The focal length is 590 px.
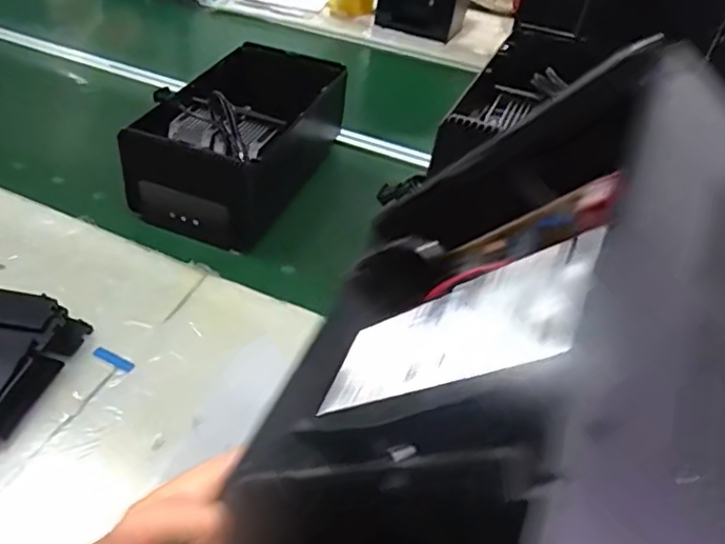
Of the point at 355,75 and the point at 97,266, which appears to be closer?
the point at 97,266

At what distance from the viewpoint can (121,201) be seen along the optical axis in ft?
2.787

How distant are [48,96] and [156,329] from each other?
898mm

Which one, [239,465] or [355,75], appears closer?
[239,465]

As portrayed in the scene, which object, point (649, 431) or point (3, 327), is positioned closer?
point (649, 431)

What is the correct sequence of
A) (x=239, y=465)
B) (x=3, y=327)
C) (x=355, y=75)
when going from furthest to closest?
(x=355, y=75)
(x=3, y=327)
(x=239, y=465)

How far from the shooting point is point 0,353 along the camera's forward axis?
550 mm

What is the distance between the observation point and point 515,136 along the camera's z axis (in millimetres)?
296

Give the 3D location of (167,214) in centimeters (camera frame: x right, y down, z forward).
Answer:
(-26.5, -7.9, 78.1)

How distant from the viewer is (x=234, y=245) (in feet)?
2.609

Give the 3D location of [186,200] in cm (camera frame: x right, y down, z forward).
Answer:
(-23.6, -9.6, 77.1)

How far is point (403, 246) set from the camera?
0.349 metres

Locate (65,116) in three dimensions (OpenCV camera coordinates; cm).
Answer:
(-68.9, -36.2, 130.8)

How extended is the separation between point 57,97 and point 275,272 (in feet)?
2.779

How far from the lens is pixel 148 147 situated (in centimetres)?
75.1

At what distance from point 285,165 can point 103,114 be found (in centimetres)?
68.4

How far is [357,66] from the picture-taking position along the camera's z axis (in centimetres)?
157.7

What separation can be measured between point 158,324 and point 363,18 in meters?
1.115

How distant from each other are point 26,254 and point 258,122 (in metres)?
0.357

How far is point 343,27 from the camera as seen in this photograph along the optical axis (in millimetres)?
1489

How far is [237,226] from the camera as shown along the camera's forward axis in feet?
2.548

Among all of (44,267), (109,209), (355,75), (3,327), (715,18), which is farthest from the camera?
(355,75)

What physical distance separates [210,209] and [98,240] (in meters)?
0.156
